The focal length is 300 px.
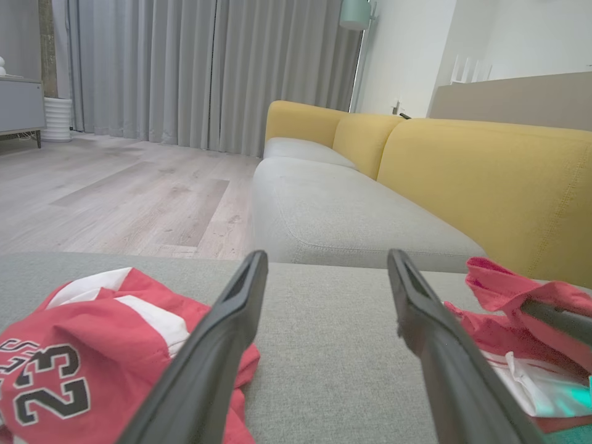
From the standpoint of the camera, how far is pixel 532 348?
0.775 feet

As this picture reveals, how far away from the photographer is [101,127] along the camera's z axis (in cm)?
341.2

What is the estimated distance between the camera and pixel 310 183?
3.359ft

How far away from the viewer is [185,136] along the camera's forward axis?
3.511 metres

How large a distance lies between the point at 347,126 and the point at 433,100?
0.745 m

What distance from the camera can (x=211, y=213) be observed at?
167.4 cm

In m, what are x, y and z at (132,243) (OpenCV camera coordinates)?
(-0.643, 0.085, 1.242)

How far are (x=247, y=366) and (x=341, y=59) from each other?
3747mm

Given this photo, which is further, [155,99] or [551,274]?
[155,99]

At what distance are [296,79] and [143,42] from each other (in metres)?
1.568

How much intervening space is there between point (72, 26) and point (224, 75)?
1.479 meters

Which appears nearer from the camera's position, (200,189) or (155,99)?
(200,189)

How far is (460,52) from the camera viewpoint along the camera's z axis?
171.3 centimetres

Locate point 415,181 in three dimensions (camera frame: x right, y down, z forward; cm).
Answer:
(52.1, -17.6, 127.1)

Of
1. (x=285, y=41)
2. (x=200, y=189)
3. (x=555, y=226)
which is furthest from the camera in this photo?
(x=285, y=41)

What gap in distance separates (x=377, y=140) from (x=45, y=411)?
179.9 centimetres

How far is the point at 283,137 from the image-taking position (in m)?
2.754

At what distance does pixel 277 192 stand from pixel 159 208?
2.999ft

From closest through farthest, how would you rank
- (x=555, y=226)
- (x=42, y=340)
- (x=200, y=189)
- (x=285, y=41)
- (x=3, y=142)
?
(x=42, y=340), (x=555, y=226), (x=200, y=189), (x=3, y=142), (x=285, y=41)

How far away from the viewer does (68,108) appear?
271.4 centimetres

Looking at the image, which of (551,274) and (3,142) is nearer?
(551,274)

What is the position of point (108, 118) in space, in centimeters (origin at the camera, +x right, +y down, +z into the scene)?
(-198.4, -109.5, 338.5)

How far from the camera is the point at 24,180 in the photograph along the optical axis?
1.737m
